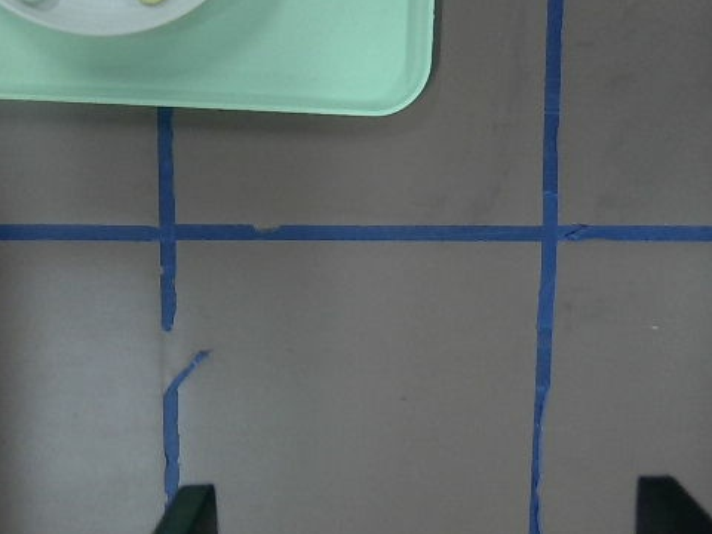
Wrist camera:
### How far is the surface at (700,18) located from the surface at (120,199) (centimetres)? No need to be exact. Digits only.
38

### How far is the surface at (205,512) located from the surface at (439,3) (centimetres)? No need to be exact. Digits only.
36

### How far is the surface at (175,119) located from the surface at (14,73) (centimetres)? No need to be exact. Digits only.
10

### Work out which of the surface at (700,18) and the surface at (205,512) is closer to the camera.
surface at (205,512)

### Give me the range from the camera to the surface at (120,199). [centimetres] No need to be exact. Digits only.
44

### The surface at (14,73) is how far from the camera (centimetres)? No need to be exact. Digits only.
42

